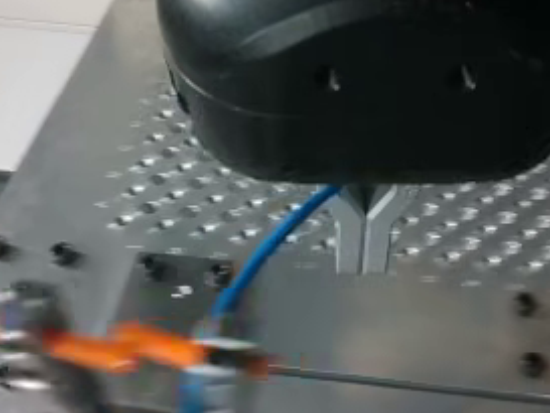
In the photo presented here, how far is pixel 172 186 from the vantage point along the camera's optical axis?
1.051 feet

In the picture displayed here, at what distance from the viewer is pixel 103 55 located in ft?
1.288

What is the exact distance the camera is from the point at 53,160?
0.331m

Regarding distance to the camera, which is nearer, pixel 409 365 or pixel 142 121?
pixel 409 365

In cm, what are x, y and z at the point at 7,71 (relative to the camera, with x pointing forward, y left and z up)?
(147.8, 61.9, 31.2)

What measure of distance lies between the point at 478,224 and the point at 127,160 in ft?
0.612

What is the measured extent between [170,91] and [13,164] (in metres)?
1.023

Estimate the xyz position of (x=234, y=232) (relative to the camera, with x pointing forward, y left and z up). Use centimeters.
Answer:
(30.1, 2.0, -1.3)

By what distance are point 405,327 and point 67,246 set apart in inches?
6.21

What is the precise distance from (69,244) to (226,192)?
7.9 centimetres

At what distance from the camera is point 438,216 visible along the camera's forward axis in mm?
311

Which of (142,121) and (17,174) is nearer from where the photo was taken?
(17,174)

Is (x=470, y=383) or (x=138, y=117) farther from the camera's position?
(x=138, y=117)

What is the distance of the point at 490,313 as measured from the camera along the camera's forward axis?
0.274 meters

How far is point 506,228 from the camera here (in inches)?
12.09

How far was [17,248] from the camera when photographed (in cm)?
29.2

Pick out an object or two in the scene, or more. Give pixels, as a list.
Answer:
- blue cable (260,260)

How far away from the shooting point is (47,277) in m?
0.282
